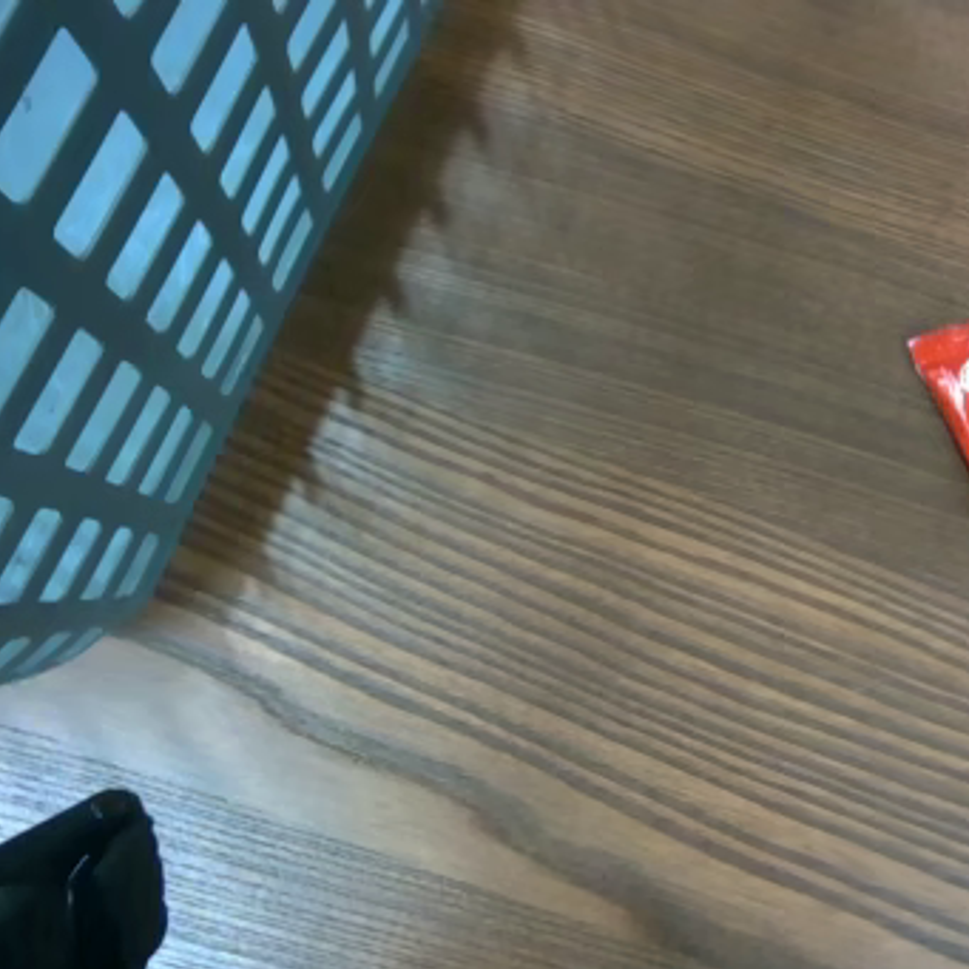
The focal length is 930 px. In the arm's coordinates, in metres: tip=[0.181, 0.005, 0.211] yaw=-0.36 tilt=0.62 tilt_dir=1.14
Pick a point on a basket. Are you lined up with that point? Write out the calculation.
Basket: pixel (38, 260)
Going straight down, the gripper lands at: (569, 715)
Error right in the image ≈ -0.102 m
Error up in the image ≈ 0.090 m
Image right, in the arm's axes = (cos(yaw), sin(yaw)) = (cos(-0.36), sin(-0.36)) = (0.936, -0.352)
Image up, in the arm's axes = (-sin(yaw), cos(yaw)) = (0.352, 0.936)
Move = error right * image right + error up * image up = -0.102 * (0.936, -0.352) + 0.090 * (0.352, 0.936) = (-0.064, 0.120) m
Goal = tip + move = (0.181, 0.005) + (-0.064, 0.120) = (0.117, 0.125) m
Length of the move = sqrt((-0.064)^2 + 0.120^2) = 0.136 m
Lined up (within 0.02 m)? 0.136 >= 0.02, so no
